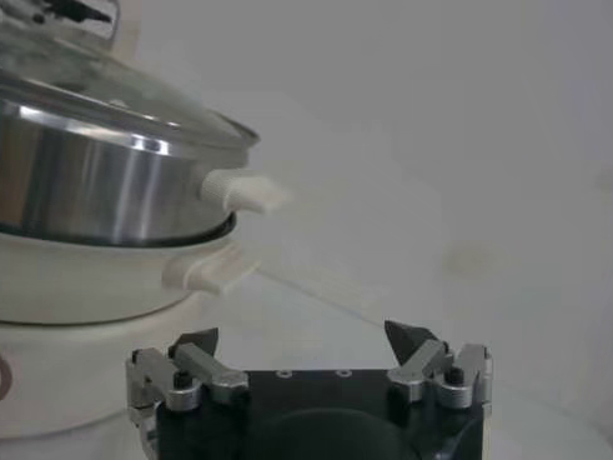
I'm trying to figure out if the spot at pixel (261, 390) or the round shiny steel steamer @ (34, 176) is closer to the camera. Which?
spot at pixel (261, 390)

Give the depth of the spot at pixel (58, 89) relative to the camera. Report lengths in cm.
19.3

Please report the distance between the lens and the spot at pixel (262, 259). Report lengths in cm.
65.1

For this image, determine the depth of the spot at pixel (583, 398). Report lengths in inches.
23.3

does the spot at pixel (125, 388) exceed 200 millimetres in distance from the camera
Yes

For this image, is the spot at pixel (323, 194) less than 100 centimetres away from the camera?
Yes

